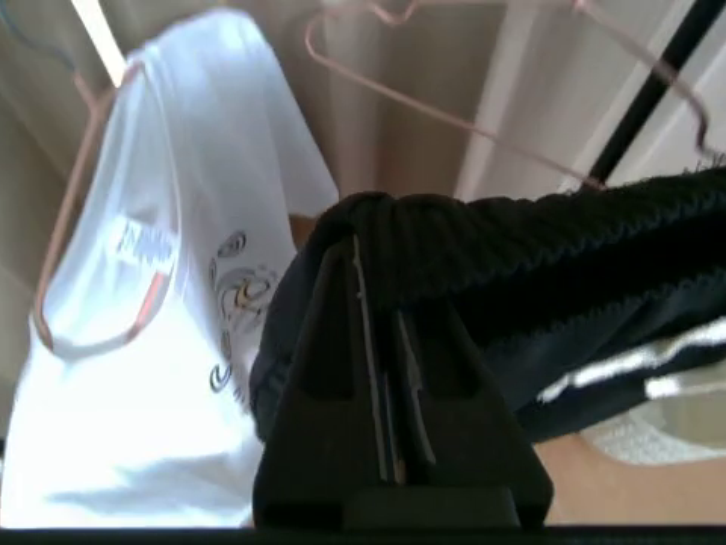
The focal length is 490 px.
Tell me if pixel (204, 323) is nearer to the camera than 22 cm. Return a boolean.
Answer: False
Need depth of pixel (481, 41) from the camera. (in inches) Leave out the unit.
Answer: 21.8
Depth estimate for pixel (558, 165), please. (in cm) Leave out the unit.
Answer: 83.2
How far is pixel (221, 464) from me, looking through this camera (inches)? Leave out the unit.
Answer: 21.9
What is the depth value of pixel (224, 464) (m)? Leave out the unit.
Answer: 0.567
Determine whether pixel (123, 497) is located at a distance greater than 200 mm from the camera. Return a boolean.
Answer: True
